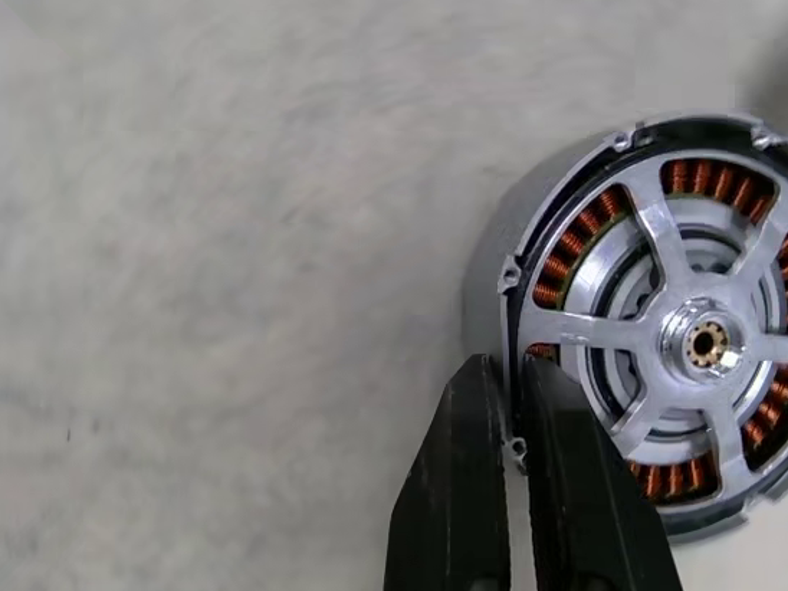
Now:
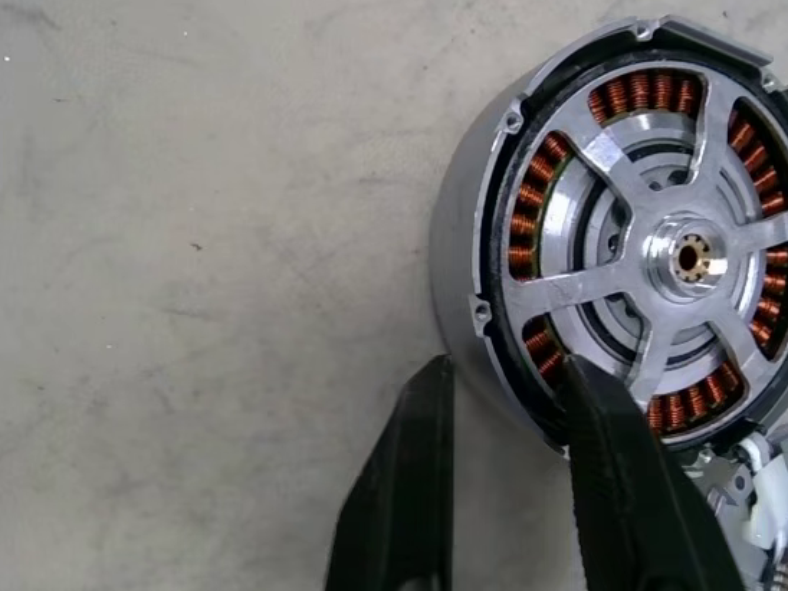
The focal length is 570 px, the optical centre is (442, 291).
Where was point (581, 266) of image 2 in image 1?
moved
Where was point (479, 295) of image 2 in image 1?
moved
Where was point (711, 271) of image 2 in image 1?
moved
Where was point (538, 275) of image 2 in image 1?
moved
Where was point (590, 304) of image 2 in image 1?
moved
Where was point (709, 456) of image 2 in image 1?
hidden
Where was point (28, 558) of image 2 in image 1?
out of view
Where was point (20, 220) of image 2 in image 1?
out of view
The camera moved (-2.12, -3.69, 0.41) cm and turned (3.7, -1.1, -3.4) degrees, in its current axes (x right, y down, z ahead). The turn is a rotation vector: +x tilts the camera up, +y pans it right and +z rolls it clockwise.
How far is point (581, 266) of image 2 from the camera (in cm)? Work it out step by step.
Same point in image 1: it moved, so can't triangulate
Depth ≈ 10.6 cm
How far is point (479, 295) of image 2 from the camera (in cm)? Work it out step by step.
Same point in image 1: it moved, so can't triangulate
Depth ≈ 10.0 cm
